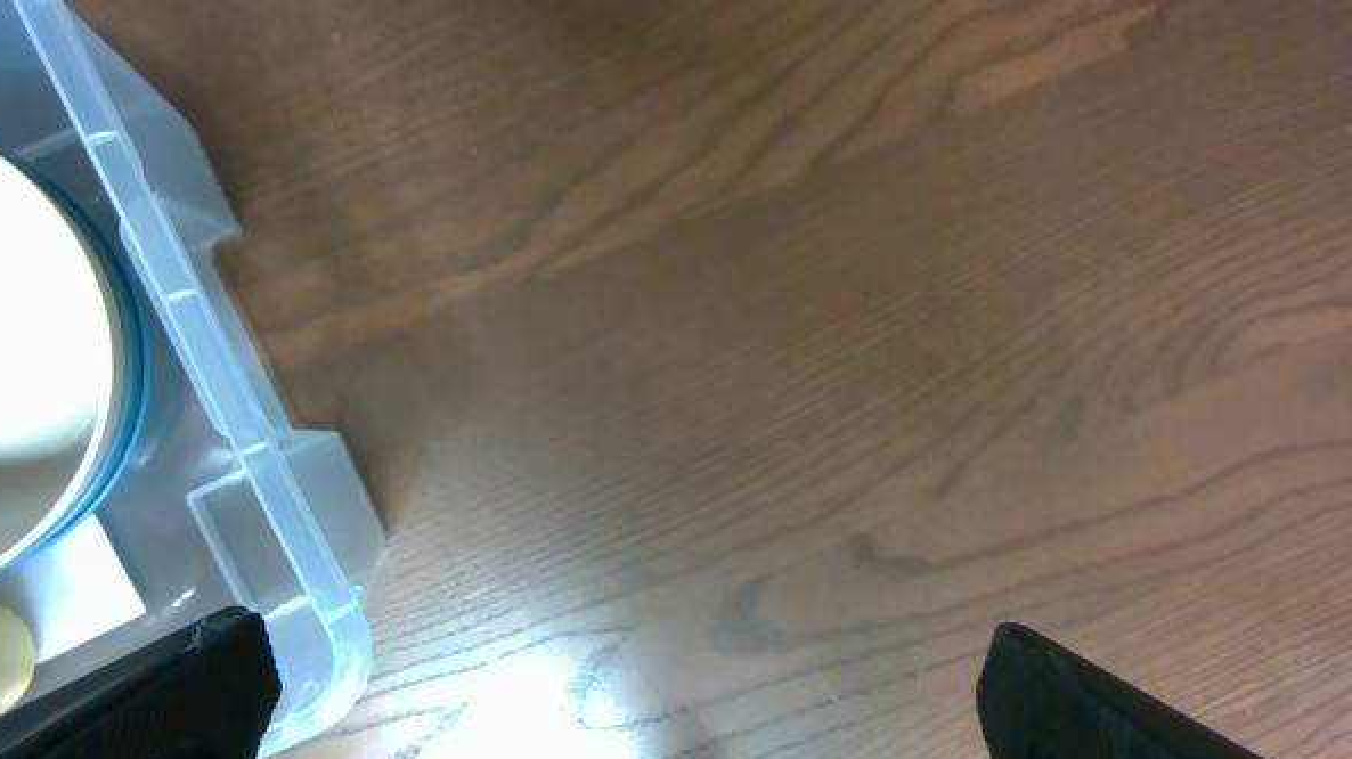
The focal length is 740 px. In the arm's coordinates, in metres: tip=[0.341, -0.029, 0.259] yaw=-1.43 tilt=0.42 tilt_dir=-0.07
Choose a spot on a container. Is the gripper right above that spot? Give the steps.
Container: pixel (235, 513)
Going straight down, the gripper lands at: (567, 471)
Gap right in the image ≈ -0.155 m
Gap up in the image ≈ -0.019 m
Image right, in the arm's axes = (cos(yaw), sin(yaw)) = (cos(-1.43), sin(-1.43)) = (0.140, -0.990)
Image up, in the arm's axes = (-sin(yaw), cos(yaw)) = (0.990, 0.140)
Move = gap right * image right + gap up * image up = -0.155 * (0.140, -0.990) + (-0.019) * (0.990, 0.140) = (-0.041, 0.151) m
Goal = tip + move = (0.341, -0.029) + (-0.041, 0.151) = (0.300, 0.122) m
Length of the move = sqrt((-0.041)^2 + 0.151^2) = 0.156 m
Lined up (within 0.02 m)? 0.156 >= 0.02, so no
